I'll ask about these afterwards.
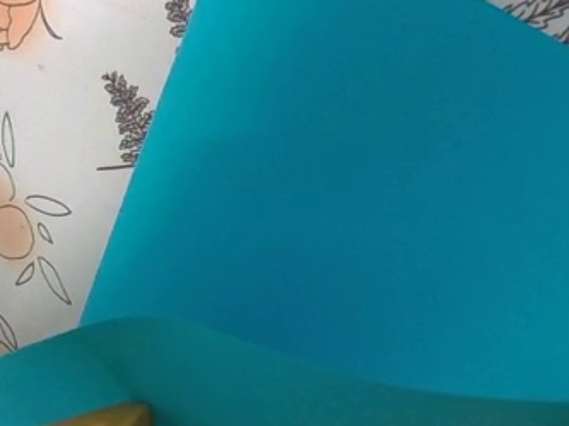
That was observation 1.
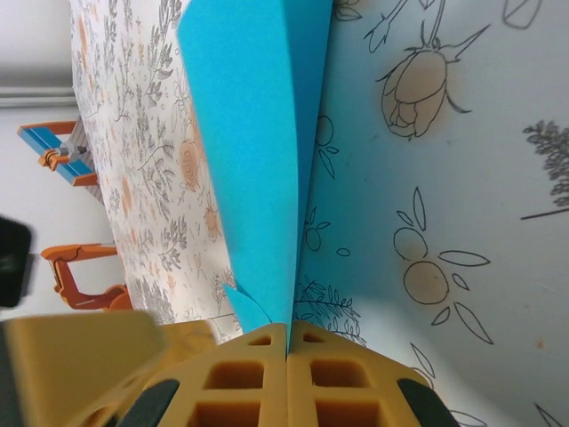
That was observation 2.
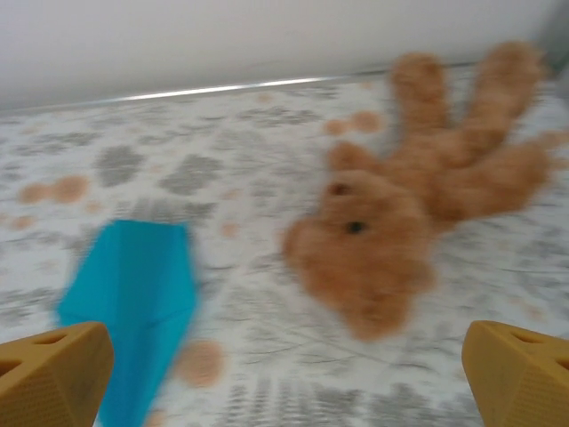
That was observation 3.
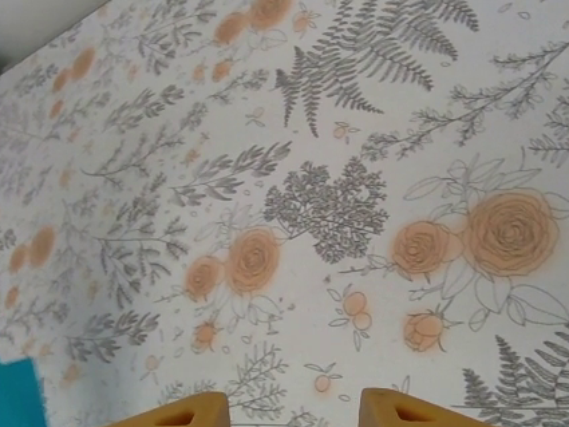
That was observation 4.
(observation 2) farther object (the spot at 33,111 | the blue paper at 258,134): the spot at 33,111
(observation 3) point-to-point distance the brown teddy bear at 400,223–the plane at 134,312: 23.5 cm
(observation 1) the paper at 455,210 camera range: 8.1 cm
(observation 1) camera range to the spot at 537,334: 7.7 cm
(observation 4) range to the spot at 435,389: 22.3 cm
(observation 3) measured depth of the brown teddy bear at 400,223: 27.1 cm
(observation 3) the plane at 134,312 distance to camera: 30.2 cm
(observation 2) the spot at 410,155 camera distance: 8.1 cm
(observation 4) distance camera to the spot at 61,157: 51.6 cm
